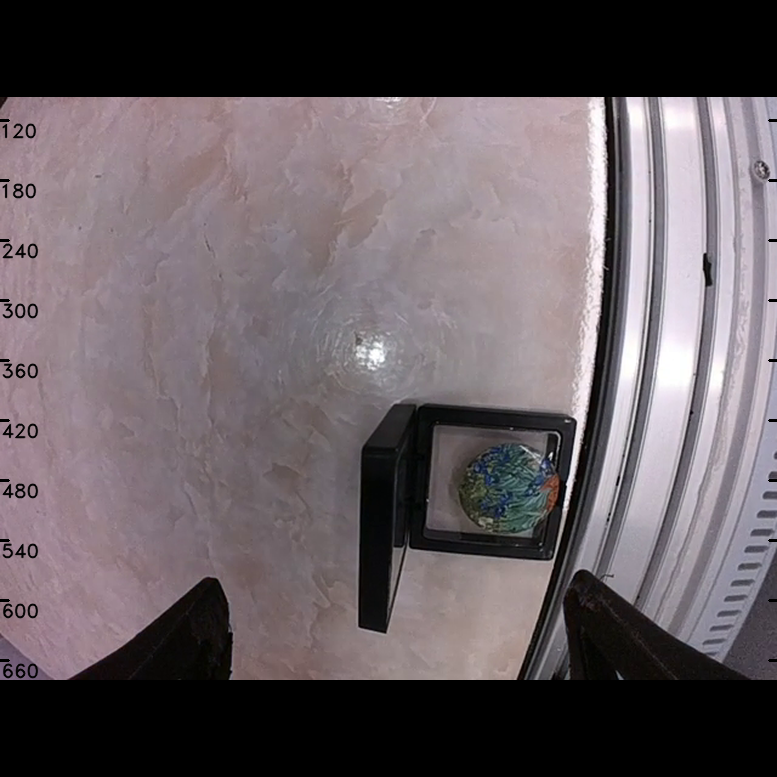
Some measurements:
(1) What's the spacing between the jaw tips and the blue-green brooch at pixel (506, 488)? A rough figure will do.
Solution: The separation between the fingertips and the blue-green brooch at pixel (506, 488) measures 95 millimeters.
